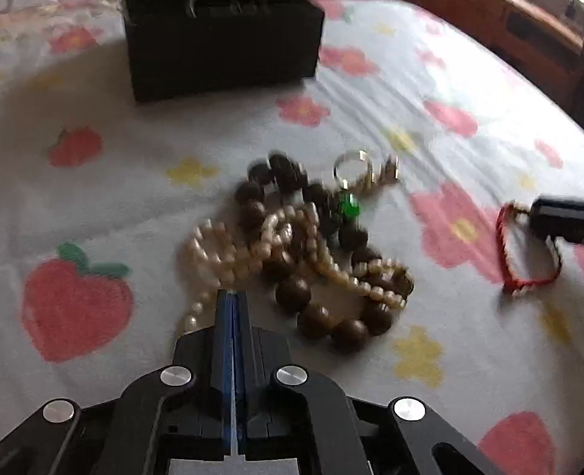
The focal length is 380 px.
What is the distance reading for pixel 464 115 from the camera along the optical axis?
27.3 centimetres

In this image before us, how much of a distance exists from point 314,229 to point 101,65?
8.49 inches

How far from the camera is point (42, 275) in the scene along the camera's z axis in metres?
0.14

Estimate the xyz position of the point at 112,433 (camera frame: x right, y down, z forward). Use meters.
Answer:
(-0.033, 0.039, 0.059)

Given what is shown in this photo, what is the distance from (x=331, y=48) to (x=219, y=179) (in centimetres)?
19.8

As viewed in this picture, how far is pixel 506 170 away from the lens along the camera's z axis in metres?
0.24

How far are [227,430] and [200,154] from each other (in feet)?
0.51

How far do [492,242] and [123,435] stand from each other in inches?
7.93

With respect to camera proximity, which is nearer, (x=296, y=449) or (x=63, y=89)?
(x=296, y=449)

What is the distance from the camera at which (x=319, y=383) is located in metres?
0.08

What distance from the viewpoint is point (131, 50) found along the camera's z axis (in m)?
0.18

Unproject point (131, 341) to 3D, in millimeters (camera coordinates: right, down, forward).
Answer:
(-59, 40, 129)

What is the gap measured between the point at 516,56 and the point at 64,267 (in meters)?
1.47

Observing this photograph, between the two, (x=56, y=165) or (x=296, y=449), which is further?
(x=56, y=165)

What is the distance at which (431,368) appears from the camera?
14.3cm

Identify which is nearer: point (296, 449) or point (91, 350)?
point (296, 449)

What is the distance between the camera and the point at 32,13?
0.88m

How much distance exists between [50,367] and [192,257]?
0.08 metres

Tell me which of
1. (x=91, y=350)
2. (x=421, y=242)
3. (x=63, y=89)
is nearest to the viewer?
(x=91, y=350)

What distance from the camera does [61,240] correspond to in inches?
5.80

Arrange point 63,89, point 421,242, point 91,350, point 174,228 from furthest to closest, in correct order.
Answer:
point 63,89 → point 421,242 → point 174,228 → point 91,350

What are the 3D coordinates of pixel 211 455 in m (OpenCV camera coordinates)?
(-0.015, 0.046, 0.068)

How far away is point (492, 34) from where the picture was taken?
1.10 m
